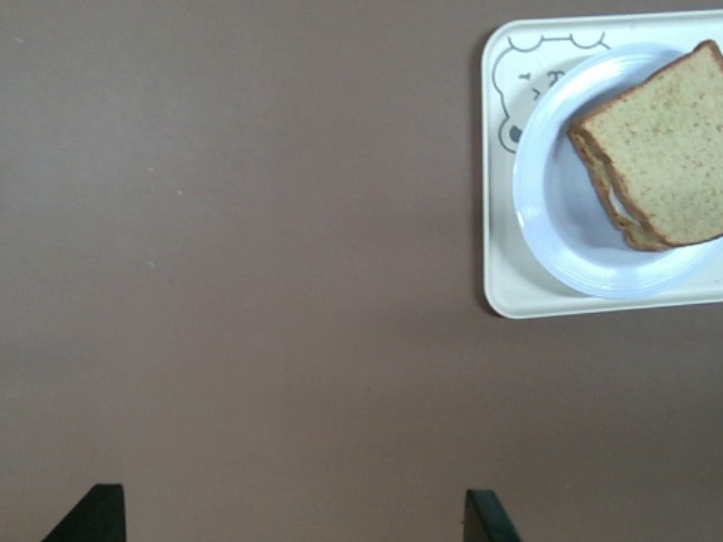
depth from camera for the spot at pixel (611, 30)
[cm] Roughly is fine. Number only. 54
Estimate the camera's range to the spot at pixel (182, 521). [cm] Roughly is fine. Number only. 57
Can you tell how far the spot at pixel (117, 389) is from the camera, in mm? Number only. 538
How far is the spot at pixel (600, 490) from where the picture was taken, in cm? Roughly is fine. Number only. 61
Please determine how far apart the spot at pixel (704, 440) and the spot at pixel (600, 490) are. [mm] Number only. 122
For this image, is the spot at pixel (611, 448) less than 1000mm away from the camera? Yes
